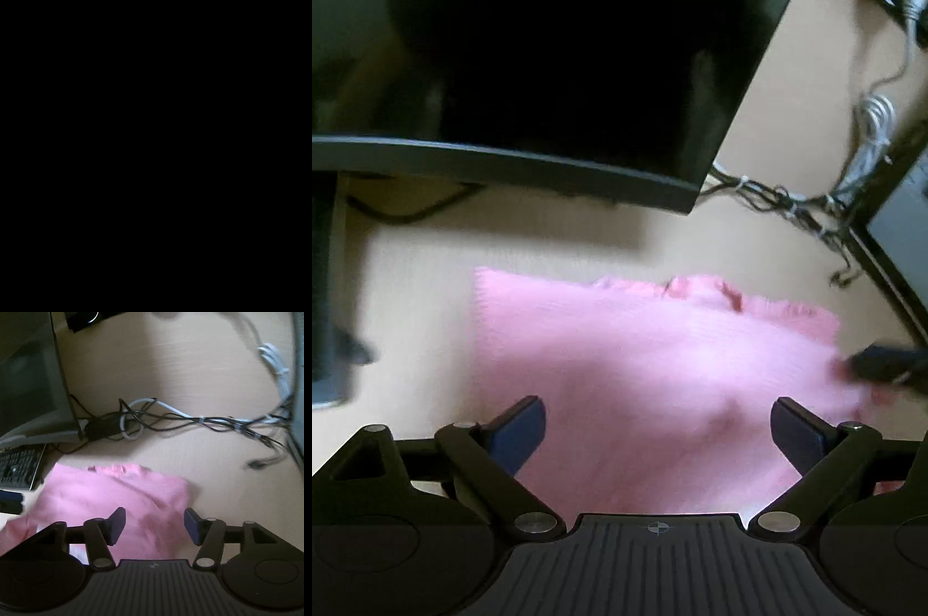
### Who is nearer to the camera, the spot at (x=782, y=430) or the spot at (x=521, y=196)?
The spot at (x=782, y=430).

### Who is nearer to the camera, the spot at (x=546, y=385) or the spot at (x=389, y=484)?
The spot at (x=389, y=484).

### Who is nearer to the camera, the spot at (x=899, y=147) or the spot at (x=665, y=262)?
The spot at (x=665, y=262).

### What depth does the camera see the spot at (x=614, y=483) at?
Approx. 17.9 centimeters.

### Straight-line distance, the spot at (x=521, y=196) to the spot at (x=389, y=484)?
Approx. 25.4 centimeters.

